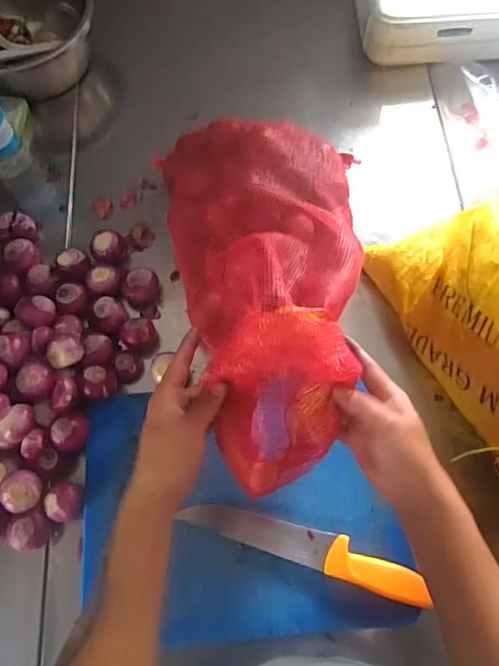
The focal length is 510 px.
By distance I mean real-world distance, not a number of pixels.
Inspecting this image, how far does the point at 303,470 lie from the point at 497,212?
392 millimetres

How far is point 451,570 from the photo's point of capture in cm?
45.1

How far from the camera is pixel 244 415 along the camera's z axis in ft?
1.707

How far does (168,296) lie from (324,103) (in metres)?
0.430

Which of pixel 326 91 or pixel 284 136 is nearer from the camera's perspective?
pixel 284 136

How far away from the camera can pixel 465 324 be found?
582mm

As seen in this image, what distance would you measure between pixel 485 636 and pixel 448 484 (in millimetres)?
124

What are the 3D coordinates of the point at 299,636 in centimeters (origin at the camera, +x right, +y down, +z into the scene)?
(5.7, 34.6, 57.8)

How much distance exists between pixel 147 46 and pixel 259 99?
29.3 cm

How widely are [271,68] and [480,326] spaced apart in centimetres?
62.7

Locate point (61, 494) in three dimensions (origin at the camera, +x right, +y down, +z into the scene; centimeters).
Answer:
(-22.9, 19.7, 61.8)

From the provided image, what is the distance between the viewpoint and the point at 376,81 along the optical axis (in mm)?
889

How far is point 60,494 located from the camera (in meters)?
0.617

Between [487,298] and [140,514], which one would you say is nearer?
[140,514]

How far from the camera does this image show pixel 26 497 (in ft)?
1.968

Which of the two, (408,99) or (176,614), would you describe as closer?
(176,614)

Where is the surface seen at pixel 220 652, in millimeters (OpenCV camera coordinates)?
(-34, 369, 584)

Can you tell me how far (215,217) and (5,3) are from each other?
53.2 centimetres

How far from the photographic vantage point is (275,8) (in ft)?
3.300

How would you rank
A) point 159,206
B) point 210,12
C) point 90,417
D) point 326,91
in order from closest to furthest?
point 90,417
point 159,206
point 326,91
point 210,12

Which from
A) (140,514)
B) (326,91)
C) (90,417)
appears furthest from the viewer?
(326,91)

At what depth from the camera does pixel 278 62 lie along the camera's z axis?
3.040 feet

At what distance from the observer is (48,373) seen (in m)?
0.649
